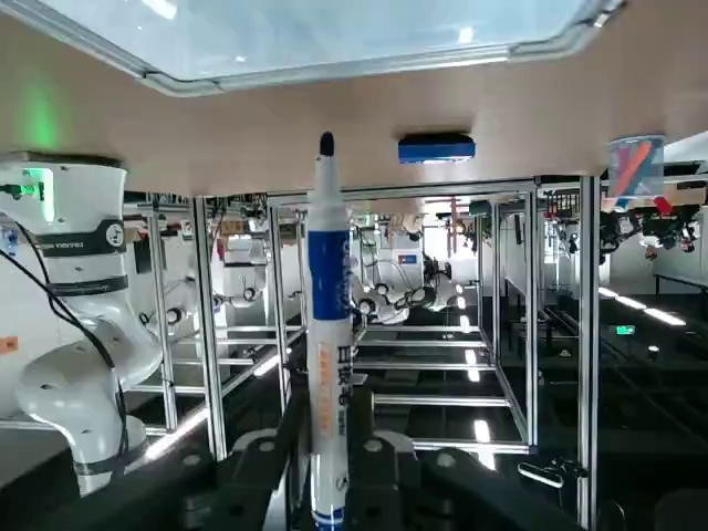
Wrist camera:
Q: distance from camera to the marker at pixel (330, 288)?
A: roughly 5.1in
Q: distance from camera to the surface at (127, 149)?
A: roughly 23.4in
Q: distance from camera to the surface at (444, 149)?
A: roughly 23.5in
